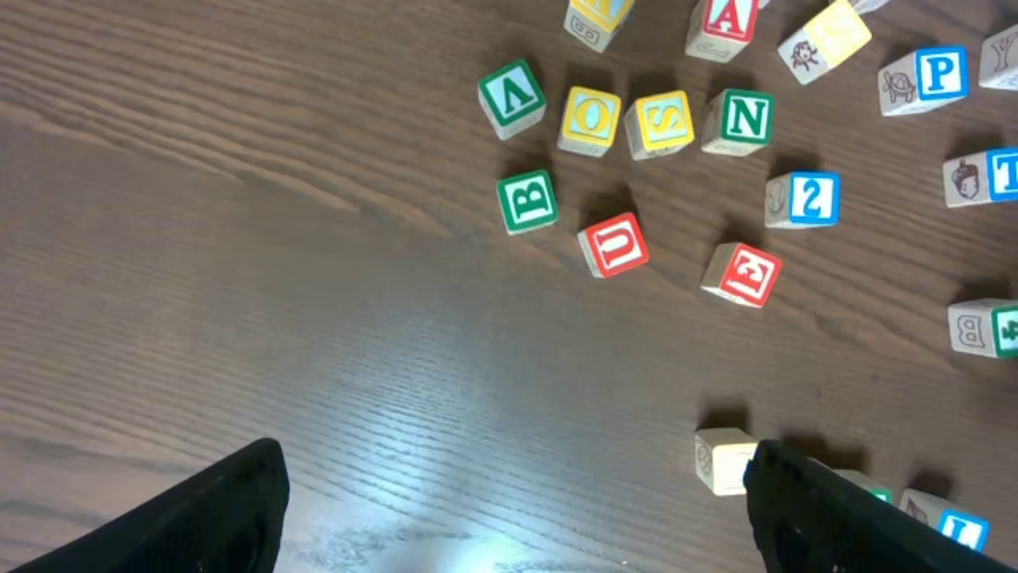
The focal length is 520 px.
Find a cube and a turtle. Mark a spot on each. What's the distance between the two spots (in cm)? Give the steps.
Cube: pixel (659, 118), depth: about 29.6 cm
Turtle: pixel (899, 86), depth: about 31.2 cm
Gap across the image: about 15.4 cm
Depth gap = 31.2 - 29.6 = 1.6 cm
Total distance = sqrt(gap across the image^2 + depth gap^2) = sqrt(15.4^2 + 1.6^2) = 15.5 cm
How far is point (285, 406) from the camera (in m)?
0.327
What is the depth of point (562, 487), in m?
0.333
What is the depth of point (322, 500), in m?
0.330
